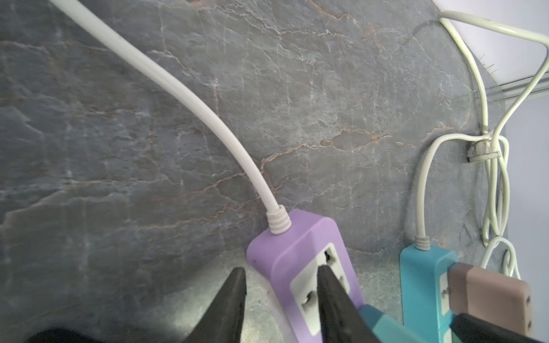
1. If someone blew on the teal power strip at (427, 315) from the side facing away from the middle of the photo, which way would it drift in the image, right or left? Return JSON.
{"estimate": "left"}
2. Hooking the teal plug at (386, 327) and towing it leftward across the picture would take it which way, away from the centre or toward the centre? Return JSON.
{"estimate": "toward the centre"}
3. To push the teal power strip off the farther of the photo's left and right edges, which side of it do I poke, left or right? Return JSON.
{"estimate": "right"}
